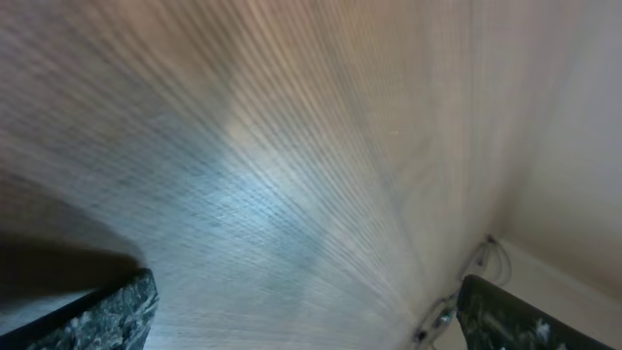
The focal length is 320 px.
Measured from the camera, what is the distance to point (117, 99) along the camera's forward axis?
7.2 cm

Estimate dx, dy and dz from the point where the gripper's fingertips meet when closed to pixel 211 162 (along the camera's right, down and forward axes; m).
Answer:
(-0.030, -0.038, 0.002)

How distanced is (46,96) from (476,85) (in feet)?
0.800

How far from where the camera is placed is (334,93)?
0.123 meters

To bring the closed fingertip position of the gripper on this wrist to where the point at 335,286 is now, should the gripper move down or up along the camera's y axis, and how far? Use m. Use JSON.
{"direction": "down", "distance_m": 0.040}

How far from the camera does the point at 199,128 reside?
3.53 inches

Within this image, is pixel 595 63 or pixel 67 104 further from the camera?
pixel 595 63

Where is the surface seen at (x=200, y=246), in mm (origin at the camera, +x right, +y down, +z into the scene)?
(-39, 25, 110)

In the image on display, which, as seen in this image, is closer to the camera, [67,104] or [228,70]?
[67,104]

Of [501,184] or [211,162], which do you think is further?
[501,184]

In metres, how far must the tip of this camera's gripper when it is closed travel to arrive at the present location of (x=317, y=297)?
0.110

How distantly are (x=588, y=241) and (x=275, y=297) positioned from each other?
859mm

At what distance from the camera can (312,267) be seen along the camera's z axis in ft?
0.575

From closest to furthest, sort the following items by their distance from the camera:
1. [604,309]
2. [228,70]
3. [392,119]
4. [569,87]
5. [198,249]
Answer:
[228,70] → [198,249] → [392,119] → [569,87] → [604,309]

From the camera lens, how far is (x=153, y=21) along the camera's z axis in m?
0.070

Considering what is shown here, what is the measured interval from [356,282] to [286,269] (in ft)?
0.314

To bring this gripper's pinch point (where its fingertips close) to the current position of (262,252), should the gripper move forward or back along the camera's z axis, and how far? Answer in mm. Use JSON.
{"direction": "forward", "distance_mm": 41}

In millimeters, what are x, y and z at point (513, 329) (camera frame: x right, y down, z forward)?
(46, 35, 71)

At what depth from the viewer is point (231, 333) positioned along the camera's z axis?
5.86 inches

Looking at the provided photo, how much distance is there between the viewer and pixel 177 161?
8.9 centimetres

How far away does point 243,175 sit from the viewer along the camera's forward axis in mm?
109

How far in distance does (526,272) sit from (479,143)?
2.890 feet

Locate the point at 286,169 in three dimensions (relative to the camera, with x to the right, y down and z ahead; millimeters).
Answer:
(-10, -3, 124)

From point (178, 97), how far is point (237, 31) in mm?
24

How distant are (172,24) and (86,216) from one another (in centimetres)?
5.2

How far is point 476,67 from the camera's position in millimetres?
212

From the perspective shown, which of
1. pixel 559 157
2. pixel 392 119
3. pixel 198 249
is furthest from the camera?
pixel 559 157
